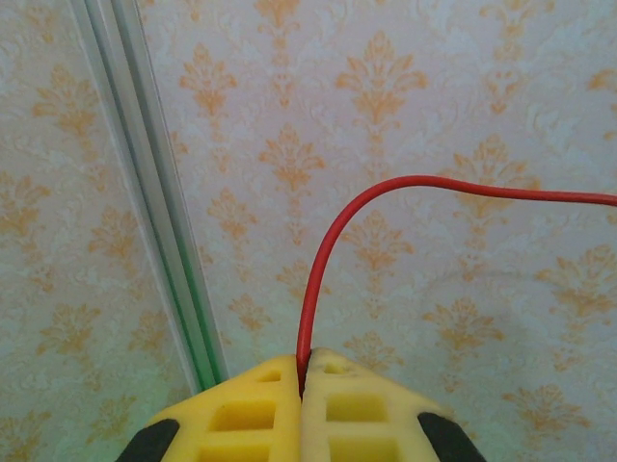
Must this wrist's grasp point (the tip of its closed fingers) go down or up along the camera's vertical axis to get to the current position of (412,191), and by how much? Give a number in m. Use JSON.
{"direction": "up", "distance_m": 0.064}

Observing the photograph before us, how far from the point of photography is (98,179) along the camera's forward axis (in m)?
0.335

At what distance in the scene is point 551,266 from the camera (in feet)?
0.802

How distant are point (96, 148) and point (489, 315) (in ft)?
1.147

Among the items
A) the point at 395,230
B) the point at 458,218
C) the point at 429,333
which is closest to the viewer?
the point at 458,218

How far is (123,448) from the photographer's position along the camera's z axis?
0.416 m

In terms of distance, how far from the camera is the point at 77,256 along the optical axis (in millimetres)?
330

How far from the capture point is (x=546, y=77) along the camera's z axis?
0.201 metres

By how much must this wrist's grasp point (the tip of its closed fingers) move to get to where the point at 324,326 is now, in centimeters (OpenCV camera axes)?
(1.9, 6.0, 28.3)

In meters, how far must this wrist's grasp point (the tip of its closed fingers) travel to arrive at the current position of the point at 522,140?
0.199

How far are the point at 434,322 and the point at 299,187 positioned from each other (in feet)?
0.517

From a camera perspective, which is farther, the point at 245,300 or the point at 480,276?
the point at 245,300

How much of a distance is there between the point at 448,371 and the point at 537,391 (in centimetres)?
6.6

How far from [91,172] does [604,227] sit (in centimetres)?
38.0

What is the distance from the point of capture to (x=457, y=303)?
29.1 cm

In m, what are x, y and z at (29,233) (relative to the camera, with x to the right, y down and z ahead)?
(-0.214, 0.001, 0.293)

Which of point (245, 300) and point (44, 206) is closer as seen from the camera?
point (44, 206)

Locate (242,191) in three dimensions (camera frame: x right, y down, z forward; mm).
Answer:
(-56, -37, 345)

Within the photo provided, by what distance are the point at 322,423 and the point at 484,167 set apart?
220 mm

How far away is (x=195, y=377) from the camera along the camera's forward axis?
491mm

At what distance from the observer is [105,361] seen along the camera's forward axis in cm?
37.5

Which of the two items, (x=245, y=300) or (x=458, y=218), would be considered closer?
(x=458, y=218)

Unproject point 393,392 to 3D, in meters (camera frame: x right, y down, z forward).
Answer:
(0.017, 0.030, 0.070)

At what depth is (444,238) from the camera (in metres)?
0.272

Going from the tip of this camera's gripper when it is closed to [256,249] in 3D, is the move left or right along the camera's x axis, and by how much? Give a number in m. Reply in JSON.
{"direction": "left", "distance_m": 0.047}

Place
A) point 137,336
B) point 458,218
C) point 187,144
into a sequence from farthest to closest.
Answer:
point 137,336, point 187,144, point 458,218

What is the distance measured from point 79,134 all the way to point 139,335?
0.216 m
